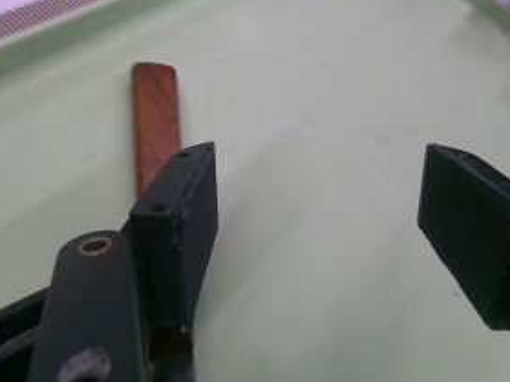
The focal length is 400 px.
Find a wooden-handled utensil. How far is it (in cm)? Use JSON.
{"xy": [154, 121], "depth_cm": 13.6}
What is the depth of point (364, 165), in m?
0.17
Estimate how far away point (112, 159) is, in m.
0.13
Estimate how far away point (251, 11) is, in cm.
19.5
